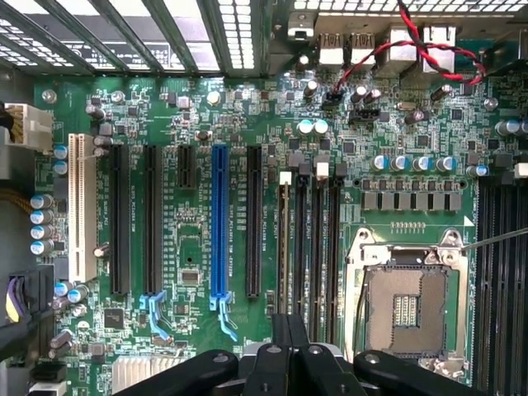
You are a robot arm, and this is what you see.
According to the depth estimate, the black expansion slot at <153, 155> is 190 millimeters from the camera.
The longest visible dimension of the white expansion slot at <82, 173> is 85 millimeters.
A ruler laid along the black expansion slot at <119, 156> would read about 89 millimeters.
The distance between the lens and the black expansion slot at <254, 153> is 190 millimeters.
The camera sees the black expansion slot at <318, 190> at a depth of 197 millimeters.
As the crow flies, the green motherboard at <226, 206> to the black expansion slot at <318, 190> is 56 millimeters.
